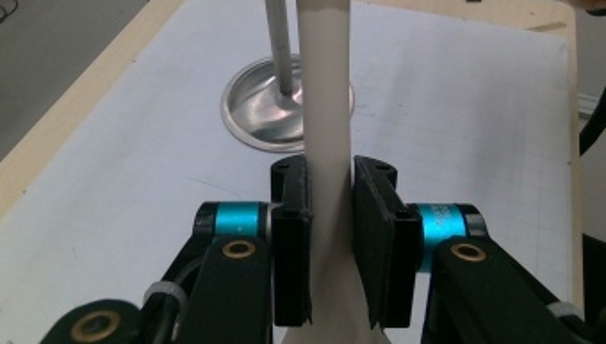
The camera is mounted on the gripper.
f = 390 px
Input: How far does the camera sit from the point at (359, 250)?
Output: About 9.7 centimeters.
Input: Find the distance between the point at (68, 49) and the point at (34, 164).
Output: About 136.9 centimeters.
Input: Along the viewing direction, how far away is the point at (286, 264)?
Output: About 7.8 centimeters.
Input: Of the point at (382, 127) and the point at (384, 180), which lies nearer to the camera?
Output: The point at (384, 180).
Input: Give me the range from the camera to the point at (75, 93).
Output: About 47.7 centimeters.
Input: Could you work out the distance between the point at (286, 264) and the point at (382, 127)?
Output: About 35.1 centimeters.
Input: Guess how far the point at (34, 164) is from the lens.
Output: About 40.7 centimeters.
